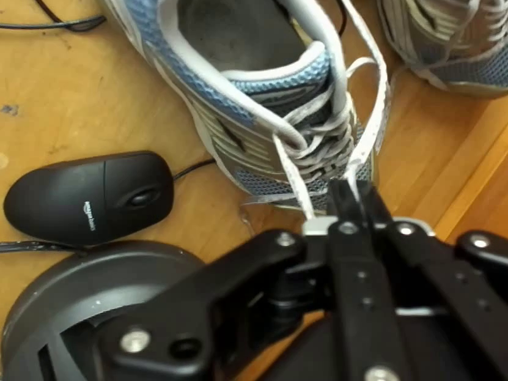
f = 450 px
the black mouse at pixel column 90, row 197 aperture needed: 5.9 centimetres
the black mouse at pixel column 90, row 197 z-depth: 28.4 centimetres
